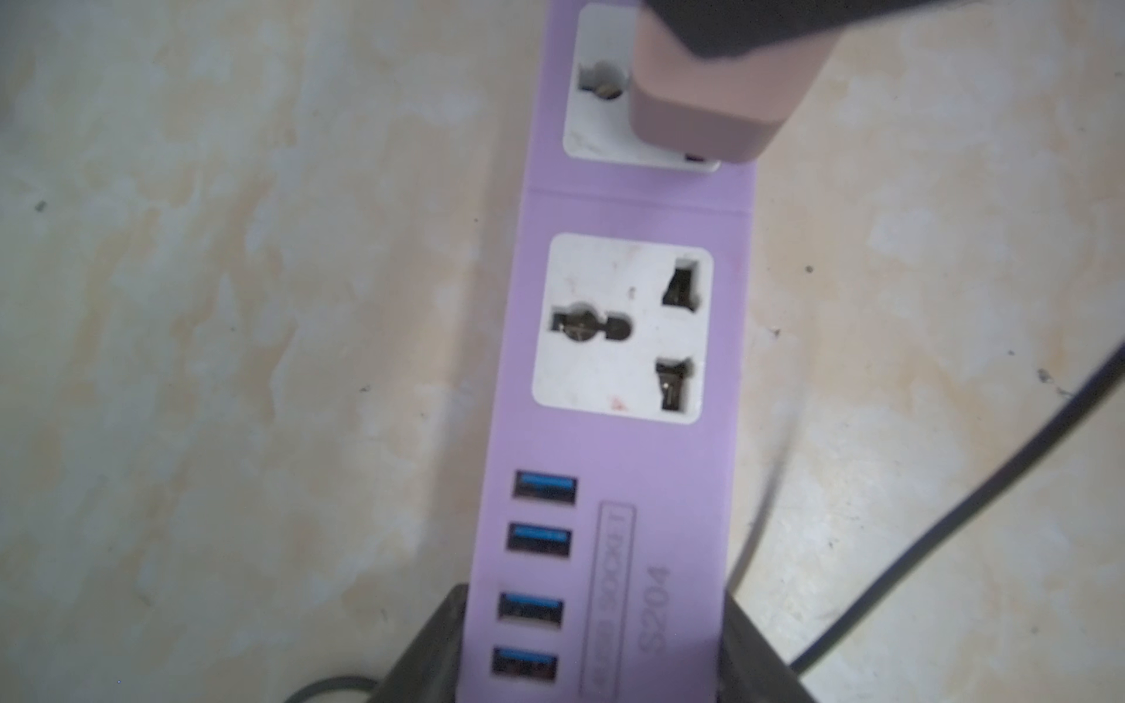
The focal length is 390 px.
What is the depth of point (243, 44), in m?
0.116
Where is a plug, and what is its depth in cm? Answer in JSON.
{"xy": [705, 103], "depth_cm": 6.1}
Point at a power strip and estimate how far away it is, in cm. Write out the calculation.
Pixel: (616, 461)
Endpoints: (501, 347), (739, 369)
Span in pixels = √((739 − 501)² + (369 − 347)²) = 239 px
Actual span ≈ 4.4 cm
Distance from the camera = focal length × actual span ÷ span in pixels = 390 × 4.4 ÷ 239 = 7.2 cm
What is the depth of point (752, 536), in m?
0.097
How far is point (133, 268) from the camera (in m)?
0.107
